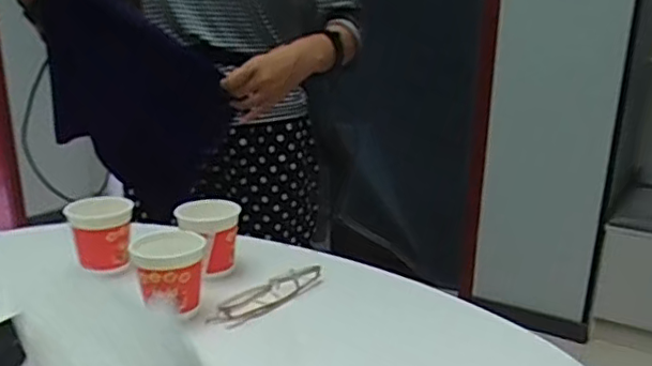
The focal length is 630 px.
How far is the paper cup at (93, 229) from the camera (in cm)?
70.2
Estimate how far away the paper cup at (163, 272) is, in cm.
61.5
